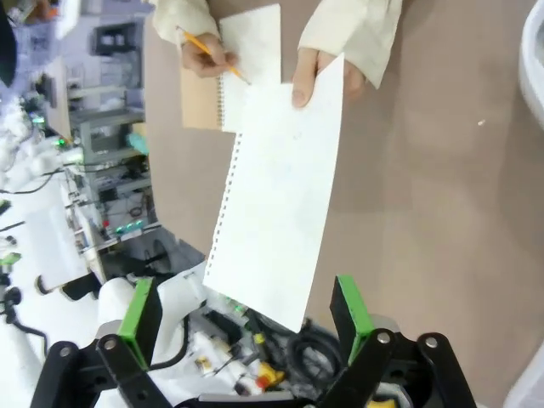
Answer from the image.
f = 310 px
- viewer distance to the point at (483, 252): 298 mm.
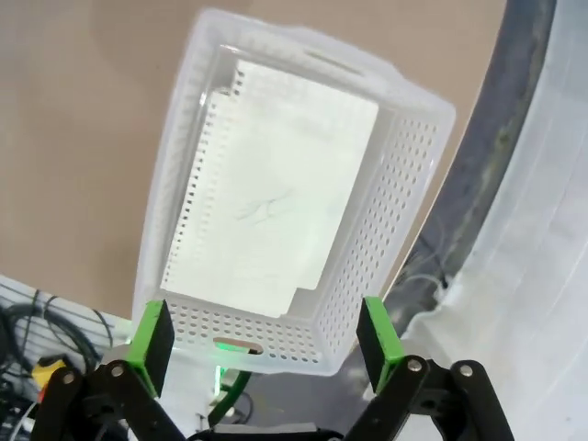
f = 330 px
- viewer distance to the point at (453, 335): 1325 mm.
